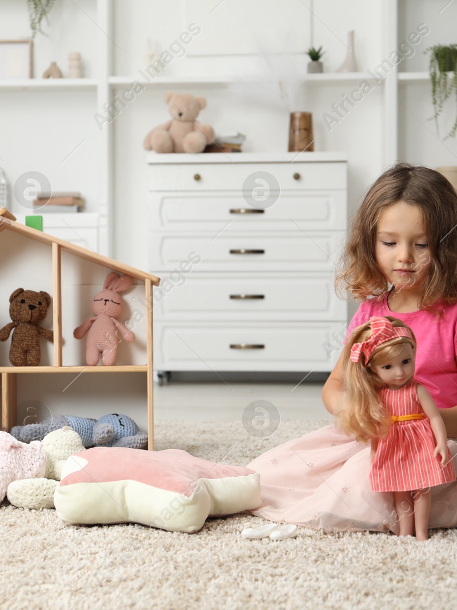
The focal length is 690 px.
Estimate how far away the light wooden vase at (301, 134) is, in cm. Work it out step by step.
Opposite edges: (300, 111), (301, 151)
True span ≈ 19.2 cm
Span in the image = √((301 − 300)² + (151 − 111)²) = 40 px
Distance = focal length × true span / span in the image = 690 × 19.2 / 40 = 331.2 cm
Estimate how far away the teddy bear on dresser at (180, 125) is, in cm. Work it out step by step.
Opposite edges: (145, 136), (214, 136)
True span ≈ 32.9 cm
Span in the image = 214 − 145 = 69 px
Distance = focal length × true span / span in the image = 690 × 32.9 / 69 = 329.0 cm
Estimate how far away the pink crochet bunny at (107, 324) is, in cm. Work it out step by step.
Opposite edges: (133, 279), (86, 359)
True span ≈ 23.3 cm
Span in the image = √((133 − 86)² + (359 − 279)²) = 93 px
Distance = focal length × true span / span in the image = 690 × 23.3 / 93 = 172.9 cm
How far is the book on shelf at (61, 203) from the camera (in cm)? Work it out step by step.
Opposite edges: (32, 202), (84, 202)
True span ≈ 26.2 cm
Span in the image = 84 − 32 = 52 px
Distance = focal length × true span / span in the image = 690 × 26.2 / 52 = 347.7 cm
